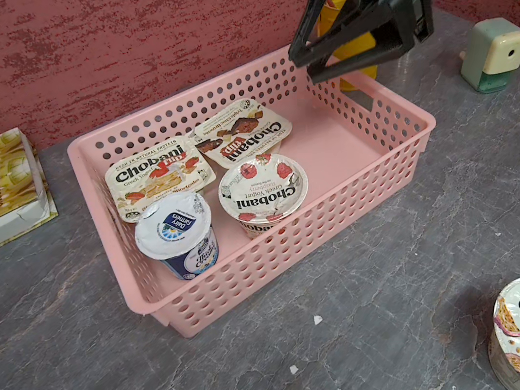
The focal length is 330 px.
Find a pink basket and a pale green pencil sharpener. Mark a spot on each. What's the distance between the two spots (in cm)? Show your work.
Pink basket: pixel (356, 149), depth ≈ 45.7 cm
Pale green pencil sharpener: pixel (498, 39), depth ≈ 45.6 cm
Difference in the image plane ≈ 24.5 cm
Depth difference = 45.7 - 45.6 = 0.1 cm
Total distance = √(difference in the image plane² + depth difference²) = √(24.5² + 0.1²) = 24.5 cm
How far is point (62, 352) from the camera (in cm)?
31.8
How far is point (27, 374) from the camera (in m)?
0.307
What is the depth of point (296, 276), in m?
0.348
